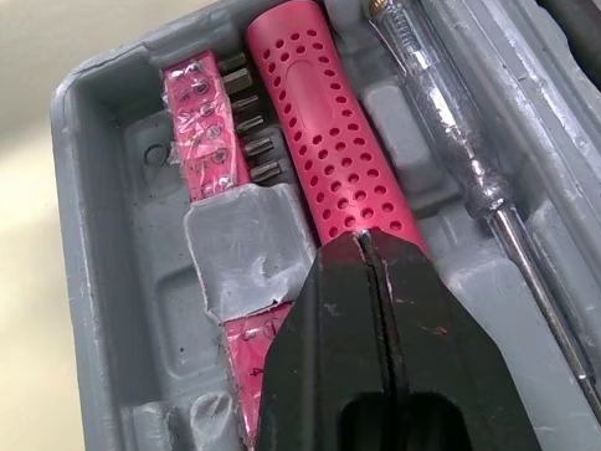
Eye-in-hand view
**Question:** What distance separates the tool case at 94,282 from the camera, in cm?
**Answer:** Approximately 11.6cm.

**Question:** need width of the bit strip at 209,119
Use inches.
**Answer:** Somewhere near 0.7in.

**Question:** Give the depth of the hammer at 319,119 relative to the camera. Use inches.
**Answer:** That's 4.8in.

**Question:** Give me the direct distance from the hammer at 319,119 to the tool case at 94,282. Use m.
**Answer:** Around 0.067m, point to point.

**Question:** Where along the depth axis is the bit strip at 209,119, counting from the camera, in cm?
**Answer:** Approximately 12.9cm.

